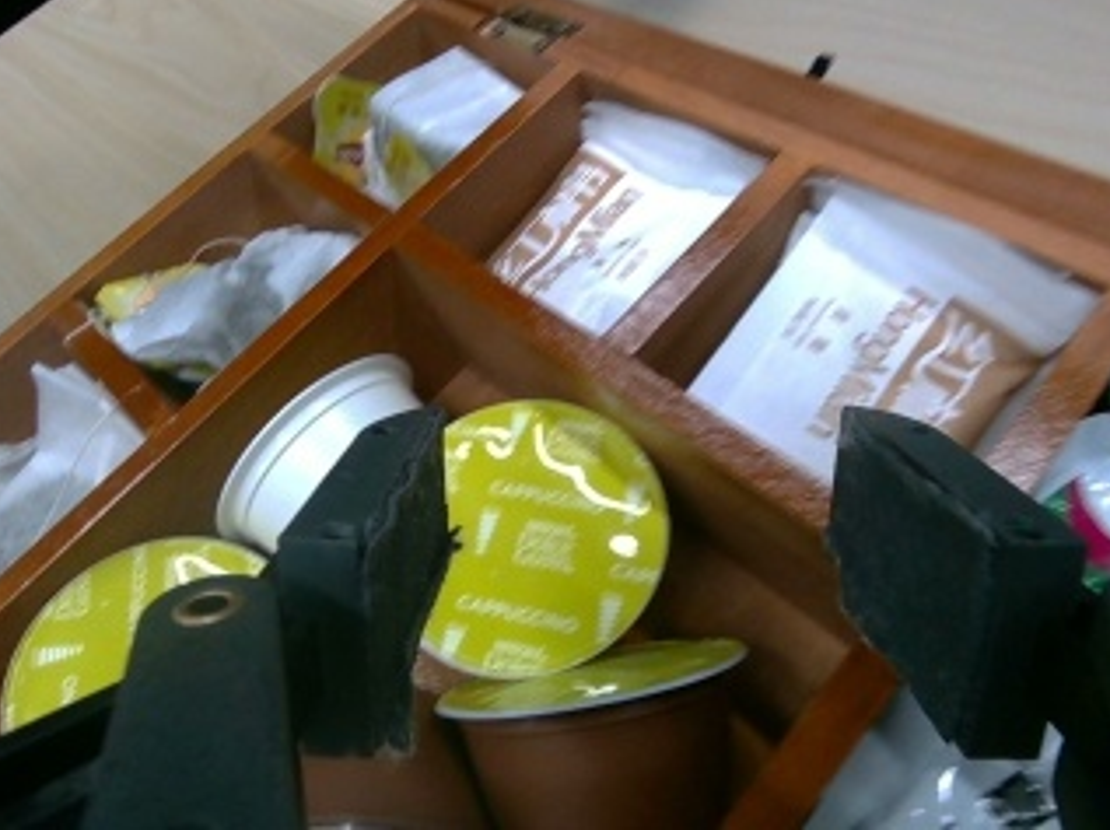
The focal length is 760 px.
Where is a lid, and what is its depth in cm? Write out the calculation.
Position in the image: (639, 670)
Endpoints: (439, 710), (744, 649)
Apparent span = sqrt((744 - 439)^2 + (710 - 649)^2) = 311 px
Real span: about 4.8 cm
Distance from the camera = focal length * real span / apparent span = 760 * 4.8 / 311 = 11.7 cm
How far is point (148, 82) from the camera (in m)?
0.32
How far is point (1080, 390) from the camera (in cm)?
11.4
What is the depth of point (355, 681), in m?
0.07
